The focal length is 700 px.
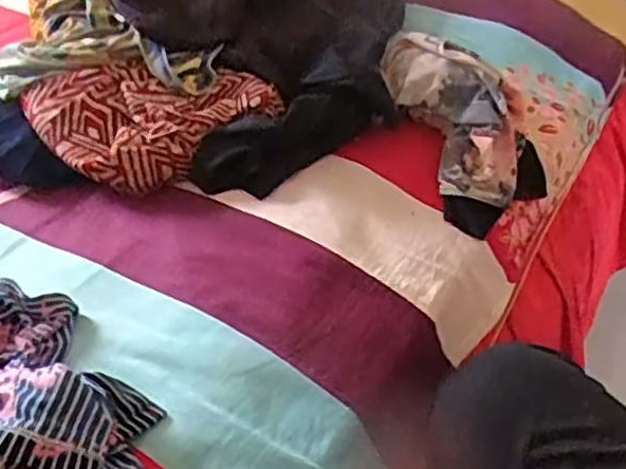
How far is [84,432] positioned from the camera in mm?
417

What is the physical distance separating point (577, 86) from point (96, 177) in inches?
21.31

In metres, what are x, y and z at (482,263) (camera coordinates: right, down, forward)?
(0.151, 0.026, 0.619)

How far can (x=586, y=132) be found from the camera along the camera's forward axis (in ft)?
2.545

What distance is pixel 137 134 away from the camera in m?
0.644

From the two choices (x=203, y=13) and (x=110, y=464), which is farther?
(x=203, y=13)

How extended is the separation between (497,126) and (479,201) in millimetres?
74

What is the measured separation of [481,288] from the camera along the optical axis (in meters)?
0.611

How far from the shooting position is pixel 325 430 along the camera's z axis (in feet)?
1.574

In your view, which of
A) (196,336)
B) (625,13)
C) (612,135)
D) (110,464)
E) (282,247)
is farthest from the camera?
(625,13)

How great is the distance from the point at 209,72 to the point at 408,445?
0.414 m

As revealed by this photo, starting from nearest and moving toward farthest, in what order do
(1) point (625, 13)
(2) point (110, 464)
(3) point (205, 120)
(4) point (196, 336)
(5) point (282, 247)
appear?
(2) point (110, 464)
(4) point (196, 336)
(5) point (282, 247)
(3) point (205, 120)
(1) point (625, 13)

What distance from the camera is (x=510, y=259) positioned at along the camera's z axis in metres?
0.651

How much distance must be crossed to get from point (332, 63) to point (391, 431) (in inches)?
14.86

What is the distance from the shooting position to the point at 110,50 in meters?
0.699

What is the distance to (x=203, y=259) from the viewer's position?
22.81 inches

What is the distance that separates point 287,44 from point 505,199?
0.272 m

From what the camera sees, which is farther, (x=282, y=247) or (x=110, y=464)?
(x=282, y=247)

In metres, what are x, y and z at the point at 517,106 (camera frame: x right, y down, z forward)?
(0.203, -0.127, 0.690)

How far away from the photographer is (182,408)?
472mm

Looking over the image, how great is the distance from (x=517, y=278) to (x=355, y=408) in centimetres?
23.5

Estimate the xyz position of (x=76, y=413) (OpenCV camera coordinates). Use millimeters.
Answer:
(-139, 106, 423)

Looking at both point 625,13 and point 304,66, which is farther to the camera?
point 625,13
